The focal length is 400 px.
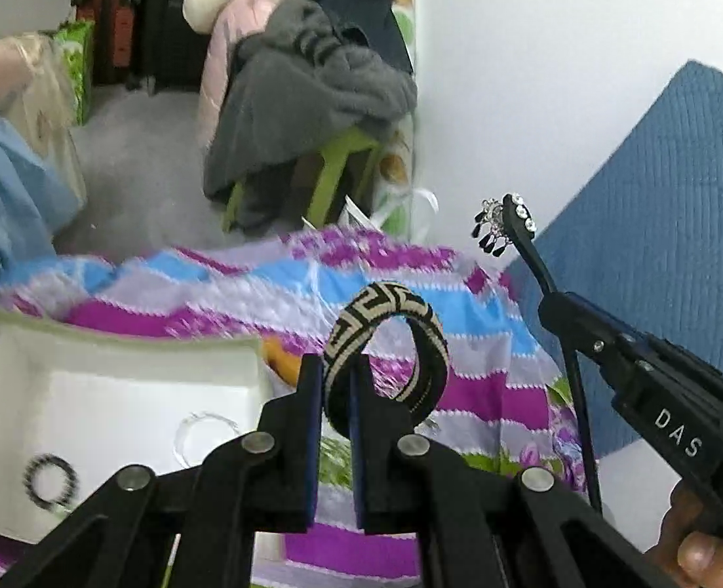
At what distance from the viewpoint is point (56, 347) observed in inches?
10.82

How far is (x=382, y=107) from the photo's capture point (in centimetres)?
68.4

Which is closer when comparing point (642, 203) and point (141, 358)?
point (141, 358)

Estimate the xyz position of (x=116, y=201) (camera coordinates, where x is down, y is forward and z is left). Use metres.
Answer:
(-0.250, 0.956, 0.684)

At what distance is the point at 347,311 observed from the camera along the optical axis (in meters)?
0.12

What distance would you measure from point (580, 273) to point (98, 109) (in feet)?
5.12

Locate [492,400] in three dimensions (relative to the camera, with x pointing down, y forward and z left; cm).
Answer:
(13.5, 47.7, -16.5)

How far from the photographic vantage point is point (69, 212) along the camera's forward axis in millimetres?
526

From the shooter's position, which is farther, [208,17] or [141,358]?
[208,17]

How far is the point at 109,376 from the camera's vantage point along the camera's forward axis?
33.5cm

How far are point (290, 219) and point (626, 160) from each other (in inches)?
35.65

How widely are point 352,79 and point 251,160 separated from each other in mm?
288

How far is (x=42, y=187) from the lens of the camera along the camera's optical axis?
0.42 metres

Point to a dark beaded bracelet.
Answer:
(54,483)

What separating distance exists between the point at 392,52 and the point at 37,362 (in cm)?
94.1

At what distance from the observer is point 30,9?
1.07 m

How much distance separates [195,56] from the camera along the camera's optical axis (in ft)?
3.97
